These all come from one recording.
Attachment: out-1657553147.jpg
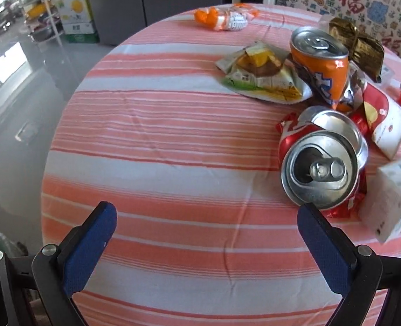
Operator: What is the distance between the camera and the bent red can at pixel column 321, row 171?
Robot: 121 mm
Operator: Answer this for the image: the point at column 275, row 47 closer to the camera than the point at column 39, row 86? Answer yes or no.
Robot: yes
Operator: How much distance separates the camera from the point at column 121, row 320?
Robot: 107 mm
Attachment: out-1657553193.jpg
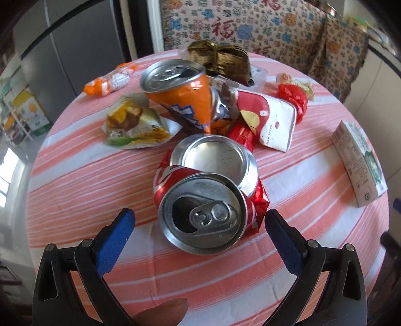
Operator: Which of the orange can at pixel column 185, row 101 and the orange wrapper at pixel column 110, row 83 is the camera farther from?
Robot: the orange wrapper
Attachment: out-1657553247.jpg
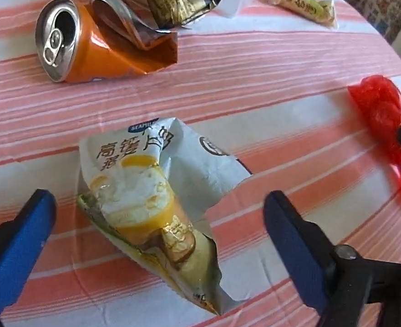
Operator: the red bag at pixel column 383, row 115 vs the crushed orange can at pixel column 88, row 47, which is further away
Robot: the red bag
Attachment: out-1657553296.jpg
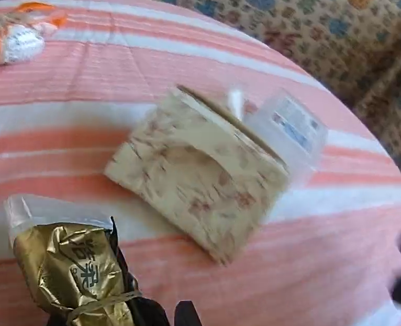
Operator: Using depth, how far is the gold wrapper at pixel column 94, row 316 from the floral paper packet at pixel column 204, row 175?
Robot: 89 mm
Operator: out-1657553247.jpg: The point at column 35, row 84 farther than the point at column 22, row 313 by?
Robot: 54 mm
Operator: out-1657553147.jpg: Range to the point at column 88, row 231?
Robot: 84 mm
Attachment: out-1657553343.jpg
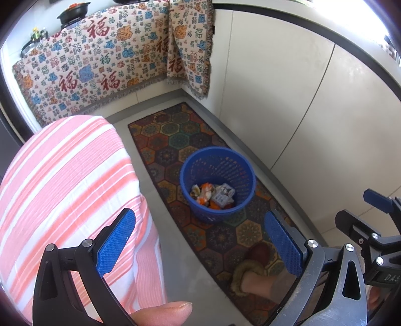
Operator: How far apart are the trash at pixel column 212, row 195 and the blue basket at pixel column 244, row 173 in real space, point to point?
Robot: 146 mm
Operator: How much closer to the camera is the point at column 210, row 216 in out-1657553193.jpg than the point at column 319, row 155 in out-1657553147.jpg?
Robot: 41 mm
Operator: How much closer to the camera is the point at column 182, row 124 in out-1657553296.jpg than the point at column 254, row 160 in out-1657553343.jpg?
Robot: 610 mm
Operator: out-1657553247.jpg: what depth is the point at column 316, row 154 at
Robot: 184 mm
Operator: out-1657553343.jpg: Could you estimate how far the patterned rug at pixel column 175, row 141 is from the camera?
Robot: 886 mm
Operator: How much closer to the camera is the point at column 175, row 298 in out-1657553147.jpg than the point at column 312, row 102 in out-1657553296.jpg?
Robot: 253 mm
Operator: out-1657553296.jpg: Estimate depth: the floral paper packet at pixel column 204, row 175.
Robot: 157 mm
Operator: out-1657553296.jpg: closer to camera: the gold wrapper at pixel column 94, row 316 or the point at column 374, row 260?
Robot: the gold wrapper at pixel column 94, row 316
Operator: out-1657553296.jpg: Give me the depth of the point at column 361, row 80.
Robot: 1016 mm
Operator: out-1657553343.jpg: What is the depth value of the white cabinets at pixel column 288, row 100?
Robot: 419 mm
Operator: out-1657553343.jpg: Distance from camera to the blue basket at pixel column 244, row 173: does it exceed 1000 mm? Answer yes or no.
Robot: no
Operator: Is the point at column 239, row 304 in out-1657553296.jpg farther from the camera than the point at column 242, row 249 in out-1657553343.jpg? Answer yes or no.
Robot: no
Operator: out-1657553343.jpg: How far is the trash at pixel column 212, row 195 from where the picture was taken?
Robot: 578 mm
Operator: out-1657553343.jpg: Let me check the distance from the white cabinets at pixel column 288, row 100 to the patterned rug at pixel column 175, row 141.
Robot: 640 mm
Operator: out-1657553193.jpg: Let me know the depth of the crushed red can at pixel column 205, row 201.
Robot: 85 mm
